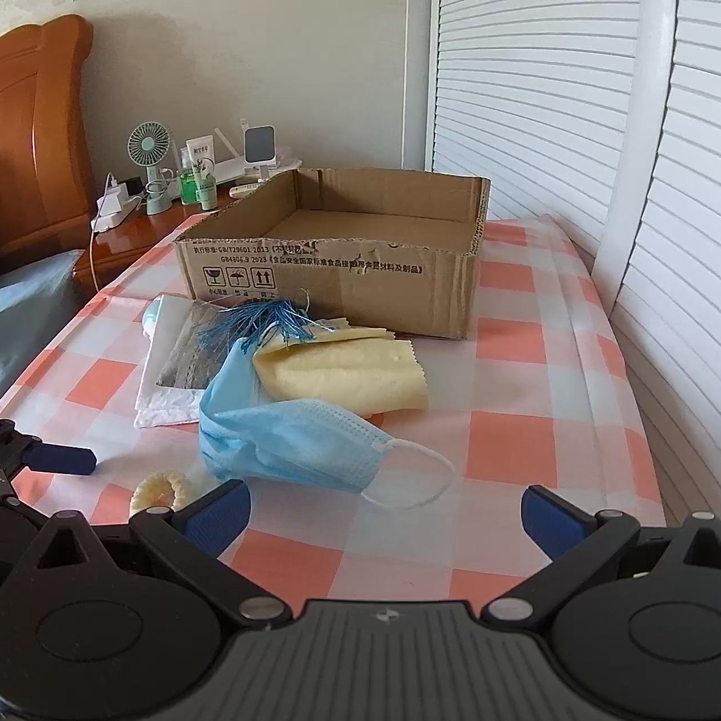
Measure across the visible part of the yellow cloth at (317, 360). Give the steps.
Real size: about 10.8 cm
Edge pixels: (258, 349), (426, 382)
Apparent size = sqrt((426 - 258)^2 + (382 - 349)^2) = 171 px
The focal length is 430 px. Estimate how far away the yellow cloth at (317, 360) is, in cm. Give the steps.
Depth = focal length * real size / apparent size = 430 * 10.8 / 171 = 27.2 cm
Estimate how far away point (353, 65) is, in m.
0.829
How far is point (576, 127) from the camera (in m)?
0.444
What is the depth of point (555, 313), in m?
0.364
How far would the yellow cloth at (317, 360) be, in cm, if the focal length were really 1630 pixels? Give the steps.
Depth = focal length * real size / apparent size = 1630 * 10.8 / 171 = 102.9 cm
